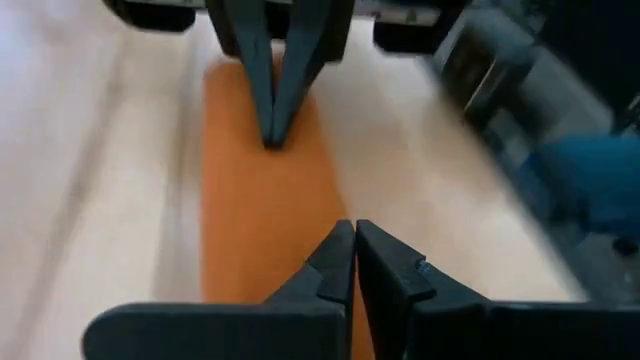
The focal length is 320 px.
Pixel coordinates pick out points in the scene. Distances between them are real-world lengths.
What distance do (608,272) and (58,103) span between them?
314mm

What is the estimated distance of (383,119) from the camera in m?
0.207

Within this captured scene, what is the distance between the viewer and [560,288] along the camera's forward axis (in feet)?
0.465

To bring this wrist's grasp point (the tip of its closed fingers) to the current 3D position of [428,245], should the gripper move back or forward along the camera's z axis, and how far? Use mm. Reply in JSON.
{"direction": "forward", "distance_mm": 42}

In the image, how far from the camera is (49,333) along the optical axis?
119mm

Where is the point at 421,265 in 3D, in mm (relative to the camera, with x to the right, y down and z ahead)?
(22, 18, 72)

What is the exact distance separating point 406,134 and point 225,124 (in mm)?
107

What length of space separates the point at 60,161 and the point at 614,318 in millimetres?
220

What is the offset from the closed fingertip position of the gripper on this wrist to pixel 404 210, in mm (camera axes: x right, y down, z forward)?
(31, -6, 54)

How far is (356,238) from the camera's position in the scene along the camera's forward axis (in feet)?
0.304

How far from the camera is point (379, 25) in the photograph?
0.623 ft

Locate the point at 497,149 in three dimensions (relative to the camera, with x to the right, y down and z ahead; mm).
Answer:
(106, -21, 195)

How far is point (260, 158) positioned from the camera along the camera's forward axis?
159 mm

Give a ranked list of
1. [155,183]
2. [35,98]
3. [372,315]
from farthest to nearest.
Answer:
[35,98]
[155,183]
[372,315]

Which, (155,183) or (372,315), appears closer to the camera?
(372,315)

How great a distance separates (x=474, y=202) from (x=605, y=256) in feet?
0.207

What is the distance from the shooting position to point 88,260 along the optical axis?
0.451ft

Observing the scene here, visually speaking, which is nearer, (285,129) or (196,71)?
(285,129)

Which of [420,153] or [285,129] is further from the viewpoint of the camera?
[420,153]

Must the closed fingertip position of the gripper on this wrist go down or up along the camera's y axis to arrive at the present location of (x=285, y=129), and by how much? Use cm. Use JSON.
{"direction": "up", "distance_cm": 4.4}

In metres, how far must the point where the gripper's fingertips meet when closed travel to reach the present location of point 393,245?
0.027

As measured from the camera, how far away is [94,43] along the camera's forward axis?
9.65 inches

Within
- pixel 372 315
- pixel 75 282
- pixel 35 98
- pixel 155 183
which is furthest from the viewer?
pixel 35 98

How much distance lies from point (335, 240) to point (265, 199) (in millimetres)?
66

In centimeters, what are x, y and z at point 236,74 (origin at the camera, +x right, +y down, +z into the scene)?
(-5.3, -6.7, 19.7)

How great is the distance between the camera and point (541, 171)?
18.2cm

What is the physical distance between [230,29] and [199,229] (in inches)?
3.66
